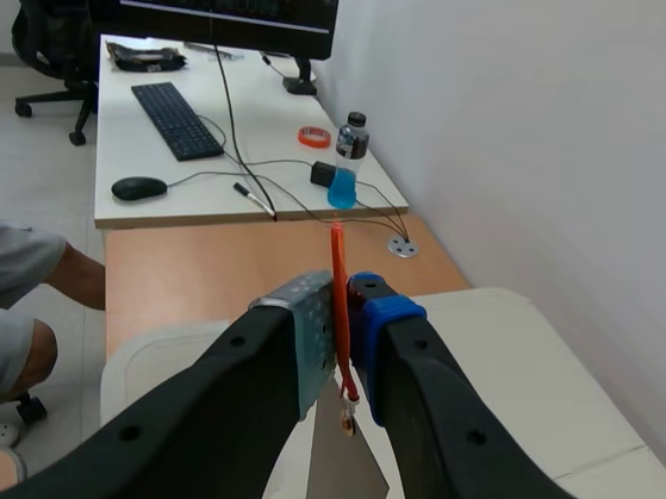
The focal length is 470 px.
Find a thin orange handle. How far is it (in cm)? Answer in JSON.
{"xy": [338, 294], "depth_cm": 12.1}
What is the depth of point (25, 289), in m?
1.12
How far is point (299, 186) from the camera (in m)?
1.14
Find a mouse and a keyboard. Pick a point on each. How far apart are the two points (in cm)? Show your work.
Mouse: pixel (141, 188), depth ~ 96.2 cm
Keyboard: pixel (176, 119), depth ~ 120.3 cm
Difference in the image plane ~ 23.0 cm
Depth difference = 120.3 - 96.2 = 24.1 cm
Distance = sqrt(difference in the image plane**2 + depth difference**2) = sqrt(23.0**2 + 24.1**2) = 33.3 cm
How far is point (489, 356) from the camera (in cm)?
57.6
